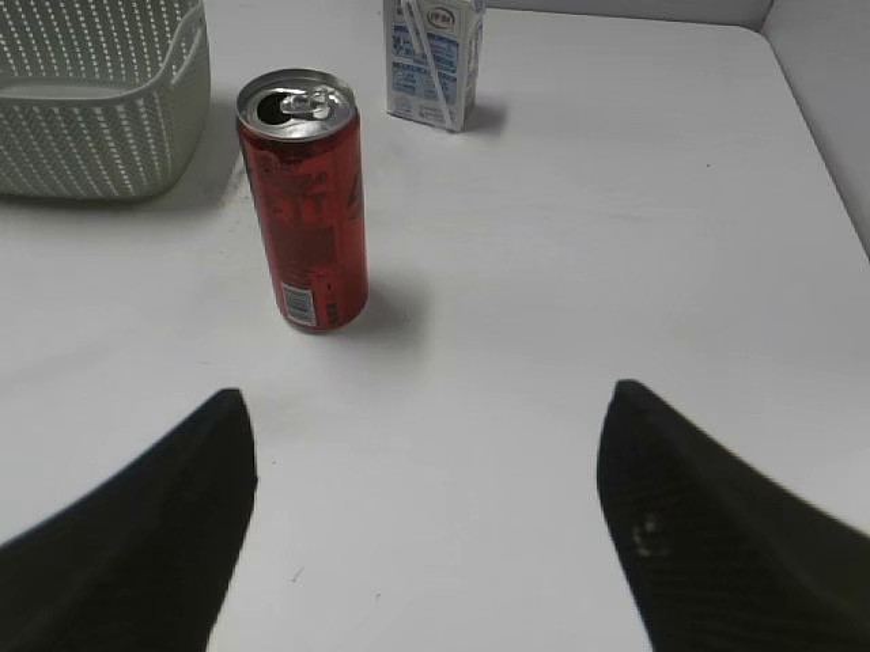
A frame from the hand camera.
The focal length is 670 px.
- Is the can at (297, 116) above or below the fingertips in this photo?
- Above
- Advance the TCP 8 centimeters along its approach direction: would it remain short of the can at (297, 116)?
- Yes
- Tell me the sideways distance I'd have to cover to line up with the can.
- Left by 5.5 centimeters
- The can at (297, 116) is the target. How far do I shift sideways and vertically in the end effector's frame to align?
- Left by 5.5 centimeters / up by 2.6 centimeters
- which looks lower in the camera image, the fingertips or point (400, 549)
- Point (400, 549)
